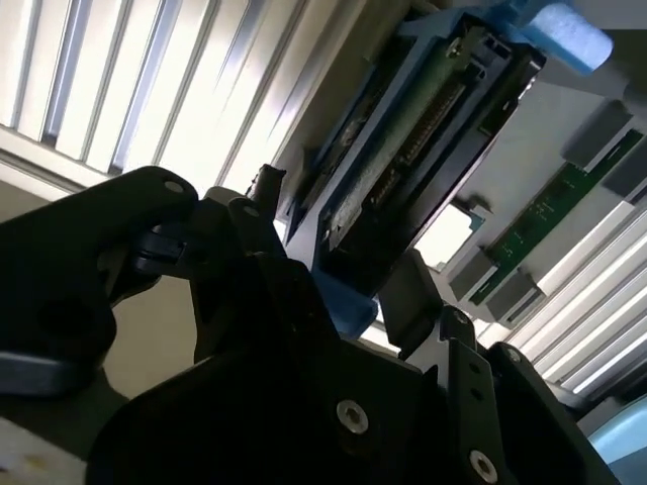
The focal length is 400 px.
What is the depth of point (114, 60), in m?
0.217
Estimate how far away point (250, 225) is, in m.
0.107
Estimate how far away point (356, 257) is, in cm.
10.5
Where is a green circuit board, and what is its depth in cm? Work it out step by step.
Pixel: (573, 182)
Endpoints: (536, 197), (560, 221)
Size in pixels = √((560 - 536)² + (221 - 197)²) = 34 px
Real size ≈ 2.1 cm
Distance = focal length · real size / size in pixels = 400 · 2.1 / 34 = 24.7 cm
